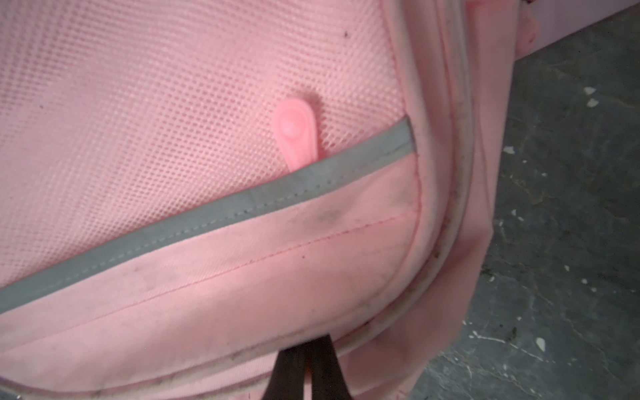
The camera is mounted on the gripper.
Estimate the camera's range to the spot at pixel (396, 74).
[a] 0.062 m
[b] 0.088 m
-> [a]
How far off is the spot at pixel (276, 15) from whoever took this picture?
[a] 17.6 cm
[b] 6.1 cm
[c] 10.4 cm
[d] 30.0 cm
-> [b]
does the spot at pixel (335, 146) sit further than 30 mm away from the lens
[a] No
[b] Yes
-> [b]
